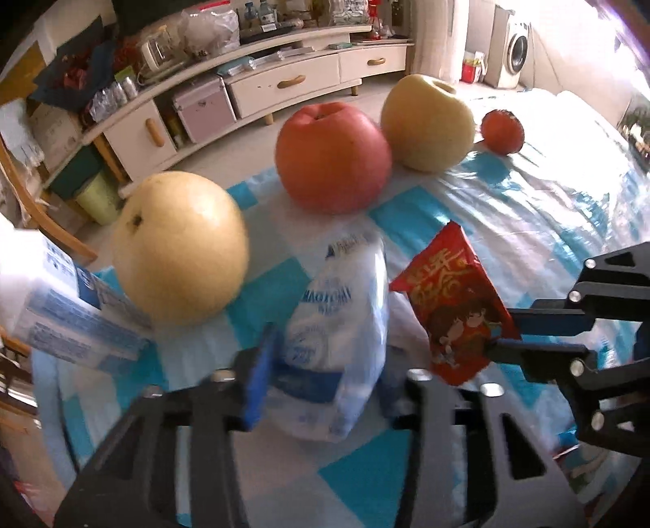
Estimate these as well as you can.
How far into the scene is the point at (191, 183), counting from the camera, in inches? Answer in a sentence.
The camera sees the point at (191, 183) at a depth of 3.7 in.

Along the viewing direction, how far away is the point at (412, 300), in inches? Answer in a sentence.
Along the camera's viewing axis, the point at (412, 300) is 4.1 in out.

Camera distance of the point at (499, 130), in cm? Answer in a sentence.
The distance between the lens and the point at (499, 130) is 17.0 cm.

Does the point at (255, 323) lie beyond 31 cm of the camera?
No.

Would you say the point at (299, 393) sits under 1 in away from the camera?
No.

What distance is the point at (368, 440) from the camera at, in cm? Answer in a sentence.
The point at (368, 440) sits 9.3 cm from the camera.

